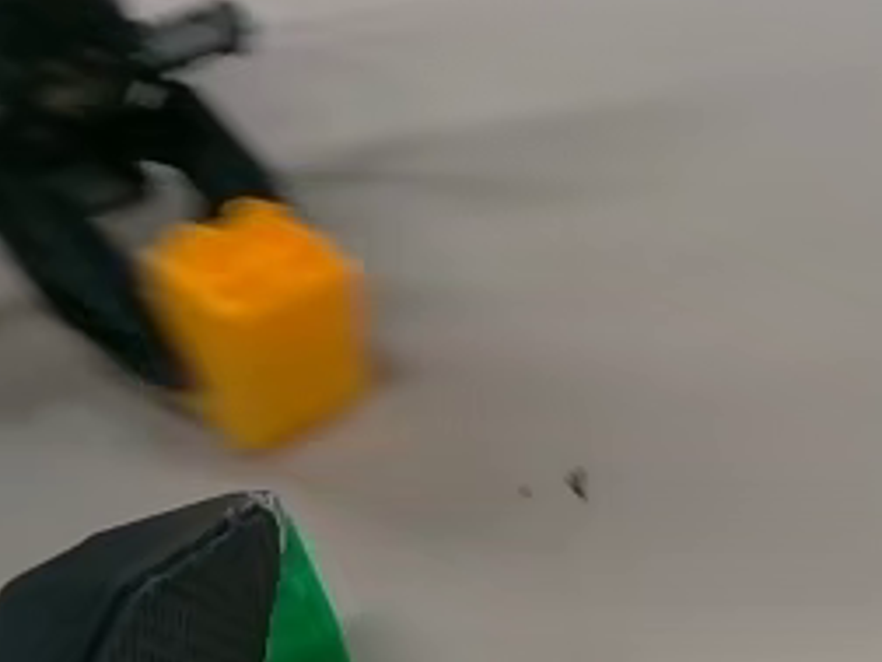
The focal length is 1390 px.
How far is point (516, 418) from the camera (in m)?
0.303
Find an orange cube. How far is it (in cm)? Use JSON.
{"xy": [250, 288], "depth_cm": 28.2}
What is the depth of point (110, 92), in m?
0.333
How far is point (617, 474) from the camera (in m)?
0.288
